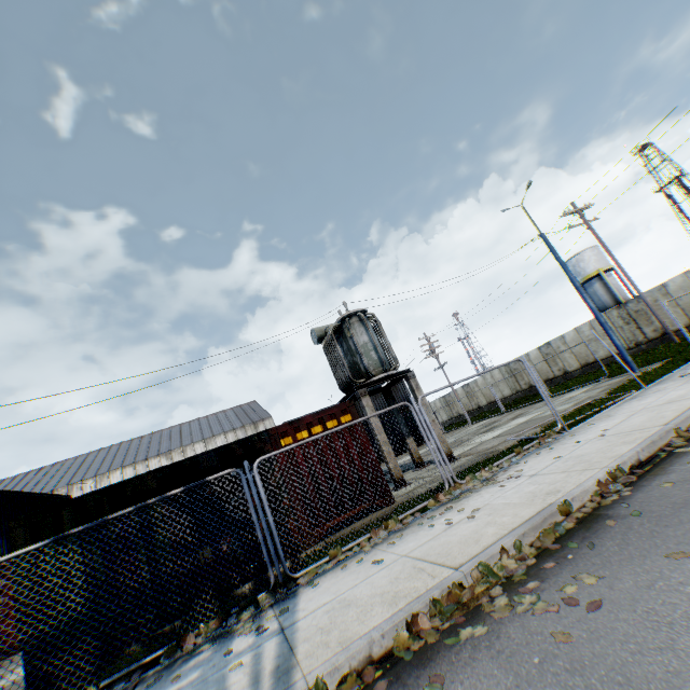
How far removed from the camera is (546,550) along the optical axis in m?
3.92

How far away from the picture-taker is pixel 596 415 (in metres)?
9.30

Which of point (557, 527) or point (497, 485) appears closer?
point (557, 527)

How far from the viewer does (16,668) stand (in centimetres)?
889

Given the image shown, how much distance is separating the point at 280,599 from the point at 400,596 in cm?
259

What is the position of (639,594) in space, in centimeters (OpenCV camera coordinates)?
(228, 193, 267)

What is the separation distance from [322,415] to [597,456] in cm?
621

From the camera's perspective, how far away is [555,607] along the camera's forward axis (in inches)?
115

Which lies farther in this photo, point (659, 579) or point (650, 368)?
point (650, 368)

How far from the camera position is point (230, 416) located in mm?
57469

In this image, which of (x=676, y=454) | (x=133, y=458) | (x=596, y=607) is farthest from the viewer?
(x=133, y=458)

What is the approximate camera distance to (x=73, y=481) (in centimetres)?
4338

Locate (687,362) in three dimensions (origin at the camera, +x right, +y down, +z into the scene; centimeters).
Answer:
(1158, 60, 1167)

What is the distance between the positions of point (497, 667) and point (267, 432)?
7201 mm

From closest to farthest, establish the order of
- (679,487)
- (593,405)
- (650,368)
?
(679,487) → (593,405) → (650,368)

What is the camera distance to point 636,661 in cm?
214

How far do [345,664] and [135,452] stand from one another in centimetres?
5669

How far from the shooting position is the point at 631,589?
2.76 m

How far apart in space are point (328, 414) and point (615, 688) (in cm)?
796

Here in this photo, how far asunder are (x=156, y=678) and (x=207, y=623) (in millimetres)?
932

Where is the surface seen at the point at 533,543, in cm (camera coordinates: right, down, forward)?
(224, 237, 411)

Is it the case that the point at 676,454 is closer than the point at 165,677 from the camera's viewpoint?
No

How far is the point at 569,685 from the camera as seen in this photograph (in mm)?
2174
